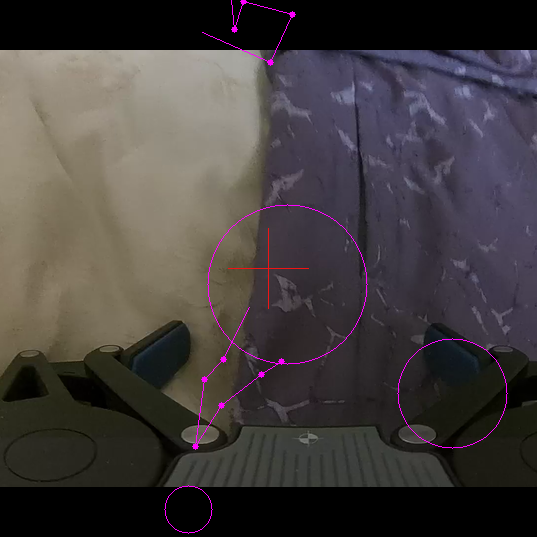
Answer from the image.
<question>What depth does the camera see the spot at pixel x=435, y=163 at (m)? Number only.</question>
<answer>0.213</answer>
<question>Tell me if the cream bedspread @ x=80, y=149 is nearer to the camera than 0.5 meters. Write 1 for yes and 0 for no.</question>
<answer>1</answer>
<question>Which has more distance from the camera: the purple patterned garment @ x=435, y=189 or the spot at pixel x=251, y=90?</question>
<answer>spot at pixel x=251, y=90</answer>
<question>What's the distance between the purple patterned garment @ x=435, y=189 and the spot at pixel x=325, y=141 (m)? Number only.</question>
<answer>0.072</answer>
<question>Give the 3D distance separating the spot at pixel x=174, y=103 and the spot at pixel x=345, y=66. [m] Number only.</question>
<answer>0.138</answer>
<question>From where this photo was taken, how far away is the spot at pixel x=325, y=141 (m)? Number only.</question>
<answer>0.213</answer>
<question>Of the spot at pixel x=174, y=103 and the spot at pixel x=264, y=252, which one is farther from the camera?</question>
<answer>spot at pixel x=174, y=103</answer>
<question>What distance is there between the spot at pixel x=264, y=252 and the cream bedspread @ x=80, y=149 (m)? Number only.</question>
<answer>0.140</answer>
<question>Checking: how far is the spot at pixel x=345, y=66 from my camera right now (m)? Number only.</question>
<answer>0.262</answer>
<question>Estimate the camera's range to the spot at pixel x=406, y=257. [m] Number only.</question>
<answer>0.180</answer>
